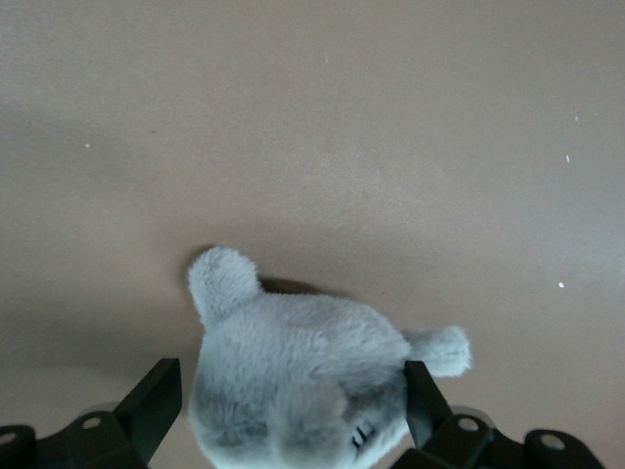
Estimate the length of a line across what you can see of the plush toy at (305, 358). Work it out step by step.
Physical size ≈ 11.7 cm
Edges: (199, 358), (470, 358)
Size in pixels = 470 - 199 = 271 px
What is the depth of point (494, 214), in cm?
22.3
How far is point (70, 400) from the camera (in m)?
0.160
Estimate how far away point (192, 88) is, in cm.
15.5
